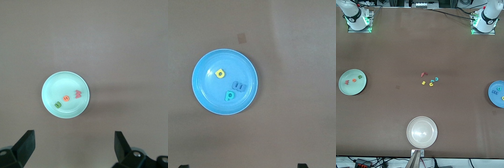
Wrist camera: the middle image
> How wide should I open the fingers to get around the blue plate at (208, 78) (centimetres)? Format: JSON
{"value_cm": 19.6}
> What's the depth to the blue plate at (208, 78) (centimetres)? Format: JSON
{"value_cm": 55.9}
